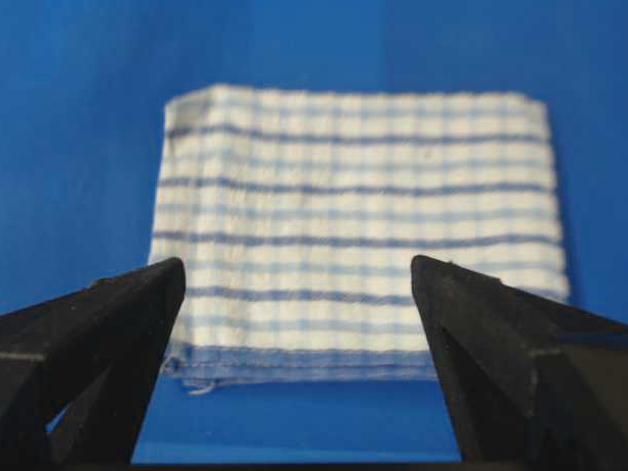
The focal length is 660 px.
Which is nearest the camera out of point (174, 198) and point (70, 389)? -> Point (70, 389)
Which is nearest the camera out of the towel @ (359, 185) and point (21, 463)? -> Point (21, 463)
Which is nearest the camera out of point (471, 7) and point (191, 405)? -> Point (191, 405)
Under 20 cm from the camera, point (88, 207)? Reply YES or NO. -> NO
In this image, is point (16, 75) over 30 cm away from the camera? Reply YES or NO. -> YES
how far apart point (70, 389) and the towel @ (359, 185) -> Roughly 22.9 cm
